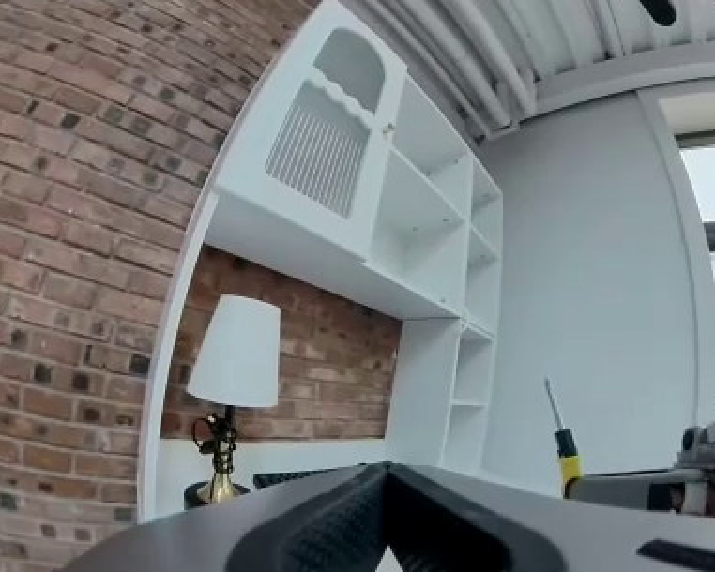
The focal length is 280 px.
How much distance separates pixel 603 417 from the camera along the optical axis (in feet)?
2.45

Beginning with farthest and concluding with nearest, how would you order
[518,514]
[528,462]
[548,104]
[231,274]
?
[548,104] → [528,462] → [231,274] → [518,514]

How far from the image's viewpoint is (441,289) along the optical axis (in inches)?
34.27

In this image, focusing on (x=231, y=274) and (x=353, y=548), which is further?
(x=231, y=274)

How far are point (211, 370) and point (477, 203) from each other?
121.2cm

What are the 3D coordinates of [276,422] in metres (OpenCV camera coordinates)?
(-0.228, 0.371, 0.711)

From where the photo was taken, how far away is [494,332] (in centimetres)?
98.4

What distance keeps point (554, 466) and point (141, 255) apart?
4.748 ft

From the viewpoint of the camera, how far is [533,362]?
3.328 ft

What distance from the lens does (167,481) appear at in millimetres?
417

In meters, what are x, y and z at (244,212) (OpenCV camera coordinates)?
(-0.184, -0.122, 0.455)

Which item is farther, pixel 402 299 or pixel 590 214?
pixel 590 214

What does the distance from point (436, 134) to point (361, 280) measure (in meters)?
0.65

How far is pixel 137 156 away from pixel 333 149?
0.47m

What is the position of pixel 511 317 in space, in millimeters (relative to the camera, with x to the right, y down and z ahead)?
(690, 130, 1161)

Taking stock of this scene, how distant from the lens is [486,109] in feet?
4.55

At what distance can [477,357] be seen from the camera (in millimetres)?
976

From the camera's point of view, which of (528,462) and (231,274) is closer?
(231,274)

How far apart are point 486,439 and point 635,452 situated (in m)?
0.58

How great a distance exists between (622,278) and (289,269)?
1240mm

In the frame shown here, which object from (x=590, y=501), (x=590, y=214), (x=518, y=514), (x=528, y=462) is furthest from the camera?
(x=590, y=214)

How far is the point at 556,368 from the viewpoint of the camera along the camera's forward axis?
3.091ft

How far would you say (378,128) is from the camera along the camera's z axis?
2.054 ft
